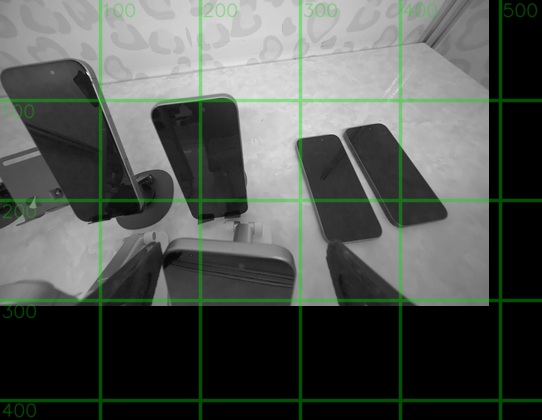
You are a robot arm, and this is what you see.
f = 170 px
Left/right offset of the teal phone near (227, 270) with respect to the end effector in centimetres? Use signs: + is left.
0.7

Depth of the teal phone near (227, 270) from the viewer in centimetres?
8.8

